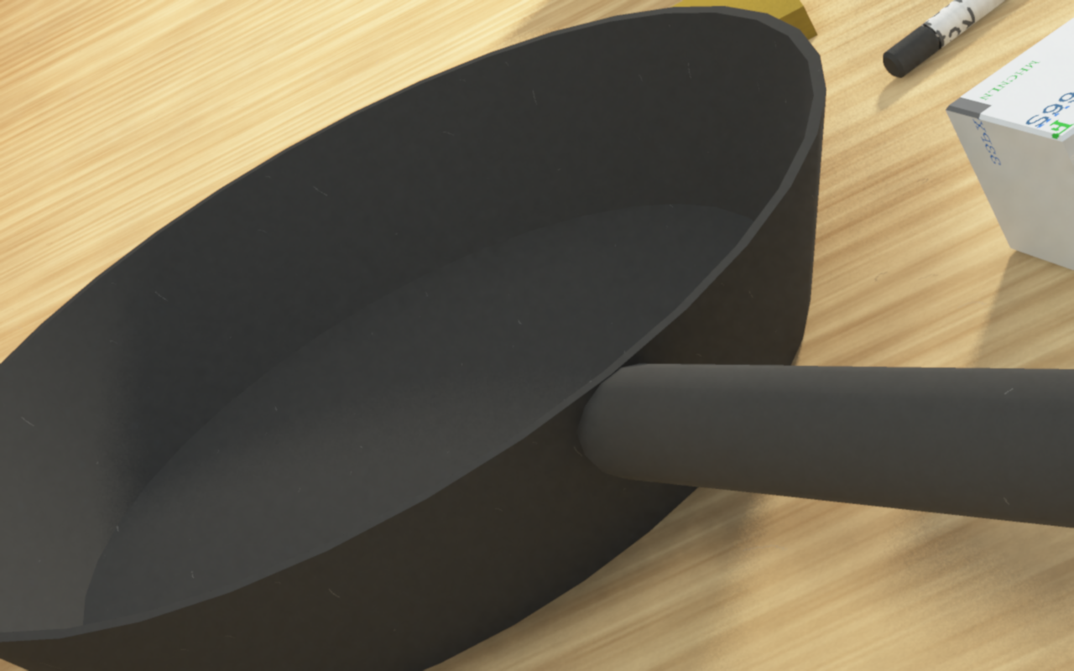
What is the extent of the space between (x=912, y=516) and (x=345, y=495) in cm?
16.3

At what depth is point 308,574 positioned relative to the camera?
0.481 meters

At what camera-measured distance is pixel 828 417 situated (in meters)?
0.397

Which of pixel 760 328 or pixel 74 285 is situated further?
pixel 74 285

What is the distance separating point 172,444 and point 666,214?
142 millimetres

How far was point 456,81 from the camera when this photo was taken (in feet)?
2.238

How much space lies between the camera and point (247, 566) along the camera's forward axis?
58.6cm

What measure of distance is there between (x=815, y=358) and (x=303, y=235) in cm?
18.9

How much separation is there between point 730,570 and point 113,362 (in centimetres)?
23.3

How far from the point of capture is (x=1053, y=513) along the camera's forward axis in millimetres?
349

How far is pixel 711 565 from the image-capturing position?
49.7 centimetres

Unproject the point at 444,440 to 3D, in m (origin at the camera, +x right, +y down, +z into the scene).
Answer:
(-0.021, 0.024, 0.593)

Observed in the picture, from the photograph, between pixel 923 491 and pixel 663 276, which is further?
pixel 663 276

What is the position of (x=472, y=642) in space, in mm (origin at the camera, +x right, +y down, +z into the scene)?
(-13, 61, 514)

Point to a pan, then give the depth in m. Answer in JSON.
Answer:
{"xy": [452, 343], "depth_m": 0.638}

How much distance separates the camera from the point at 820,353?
0.549 metres

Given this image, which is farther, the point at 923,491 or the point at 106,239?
the point at 106,239

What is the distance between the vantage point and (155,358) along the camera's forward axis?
67.4 centimetres
